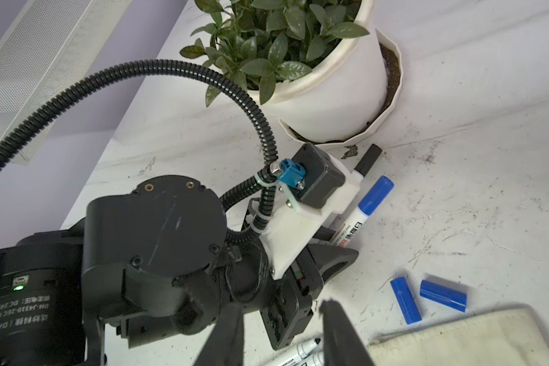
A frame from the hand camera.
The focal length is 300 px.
Is the robot's gripper left of the pen at pixel 383,186 in this frame? (yes/no) -> yes
Would advancing the gripper 50 cm along its pointing direction leave the fingertips short of the point level with the white plant pot at pixel 326,104? (yes/no) -> no
If someone slid the white plant pot at pixel 326,104 over to the pen at pixel 383,186, would it travel up or down in the frame? -> down
quick one: does the white plant pot at pixel 326,104 have to move left or right to line up with the gripper? -> left
